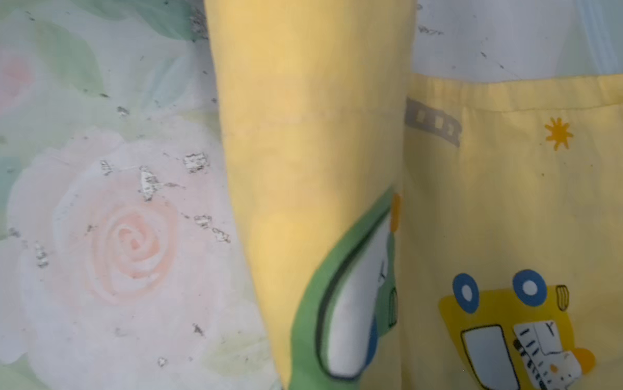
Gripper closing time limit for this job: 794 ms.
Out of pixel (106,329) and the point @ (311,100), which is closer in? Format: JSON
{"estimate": "point @ (311,100)"}
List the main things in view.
yellow fabric with cartoon vehicle prints, worn floral-patterned surface
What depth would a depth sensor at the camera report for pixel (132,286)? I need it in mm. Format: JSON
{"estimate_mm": 167}
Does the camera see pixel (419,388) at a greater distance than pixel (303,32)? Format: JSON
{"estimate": true}
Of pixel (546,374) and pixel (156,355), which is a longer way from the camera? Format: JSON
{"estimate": "pixel (546,374)"}
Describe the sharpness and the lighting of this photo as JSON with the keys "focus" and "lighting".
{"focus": "slightly soft", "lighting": "dim, uneven"}
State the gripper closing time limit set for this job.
794 ms
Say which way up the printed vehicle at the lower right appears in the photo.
upside down, wheels at the top
